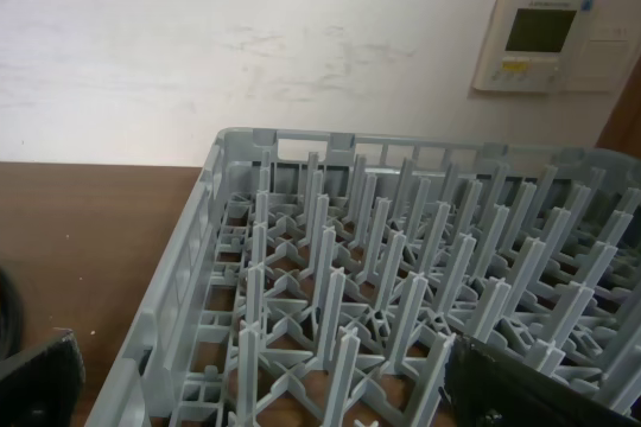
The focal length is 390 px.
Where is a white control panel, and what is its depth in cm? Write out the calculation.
Pixel: (540, 43)
Edge pixels: (484, 46), (582, 46)
Span in the image = 582 − 484 = 98 px
Actual span ≈ 14.2 cm
Distance from the camera = focal length × actual span / span in the image = 390 × 14.2 / 98 = 56.5 cm
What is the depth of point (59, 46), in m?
0.533
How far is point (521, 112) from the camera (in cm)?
59.5
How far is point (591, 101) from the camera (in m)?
0.589
